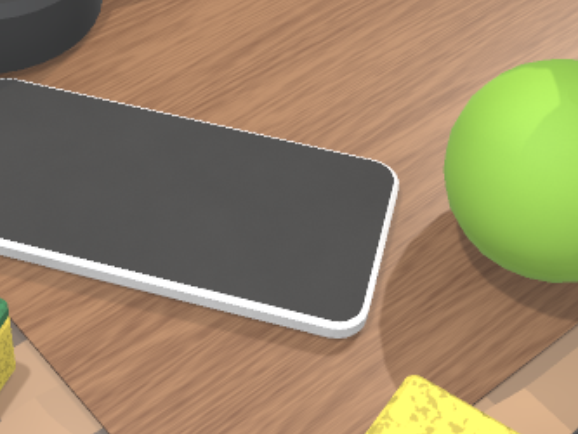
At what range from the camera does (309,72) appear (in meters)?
0.511

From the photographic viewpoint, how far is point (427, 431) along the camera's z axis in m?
0.363

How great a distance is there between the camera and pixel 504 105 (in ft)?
1.368

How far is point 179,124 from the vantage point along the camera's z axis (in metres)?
0.476

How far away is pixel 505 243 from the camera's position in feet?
1.377

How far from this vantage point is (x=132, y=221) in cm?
44.4

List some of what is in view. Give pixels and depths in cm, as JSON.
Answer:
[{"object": "phone", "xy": [164, 205], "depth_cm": 44.9}]

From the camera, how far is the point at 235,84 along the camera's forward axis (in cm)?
50.3
